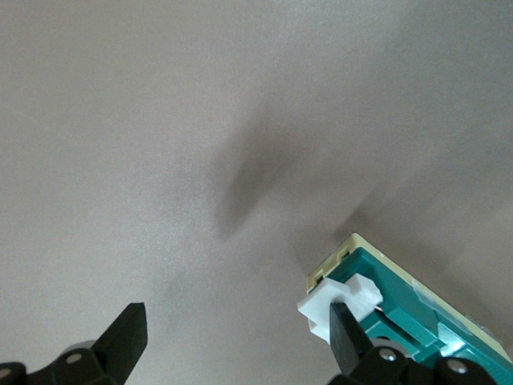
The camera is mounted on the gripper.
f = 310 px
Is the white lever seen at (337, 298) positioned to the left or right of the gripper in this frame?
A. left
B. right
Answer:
B
